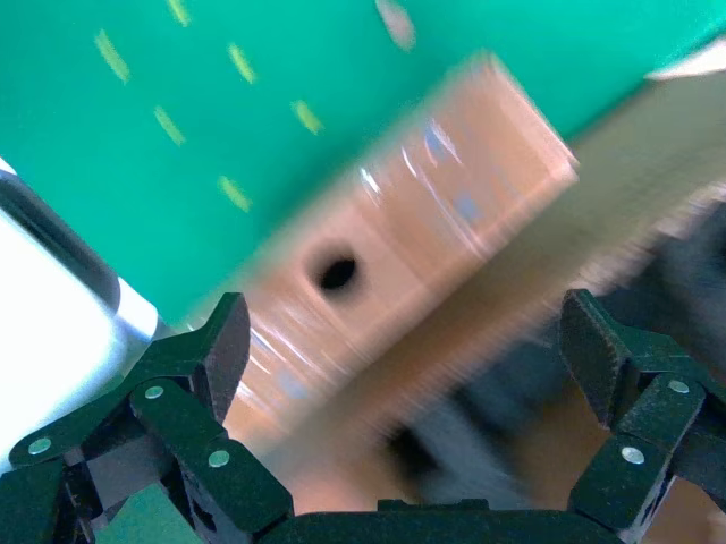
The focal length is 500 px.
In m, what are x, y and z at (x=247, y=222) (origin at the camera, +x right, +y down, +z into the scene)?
(-0.100, -0.043, 0.432)

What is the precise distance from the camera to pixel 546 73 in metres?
0.380

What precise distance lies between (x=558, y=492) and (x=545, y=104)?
382mm

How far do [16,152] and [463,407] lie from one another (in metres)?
0.458

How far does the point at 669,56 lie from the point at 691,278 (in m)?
0.184

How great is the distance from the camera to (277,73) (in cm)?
39.1

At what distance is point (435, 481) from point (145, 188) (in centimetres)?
39.6

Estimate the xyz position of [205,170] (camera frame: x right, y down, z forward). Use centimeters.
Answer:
(-13.2, -8.5, 41.9)

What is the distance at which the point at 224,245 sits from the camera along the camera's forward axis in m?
0.440

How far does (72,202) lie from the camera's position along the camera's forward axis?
17.02 inches

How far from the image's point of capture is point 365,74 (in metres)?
0.388

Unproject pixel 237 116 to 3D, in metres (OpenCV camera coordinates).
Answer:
(-0.101, -0.126, 0.404)

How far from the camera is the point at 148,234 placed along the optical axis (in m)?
0.439

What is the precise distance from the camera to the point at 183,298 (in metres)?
0.459

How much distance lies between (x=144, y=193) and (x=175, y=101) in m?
0.083

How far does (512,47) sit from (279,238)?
0.798ft

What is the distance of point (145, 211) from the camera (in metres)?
0.432

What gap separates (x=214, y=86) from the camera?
1.301 ft
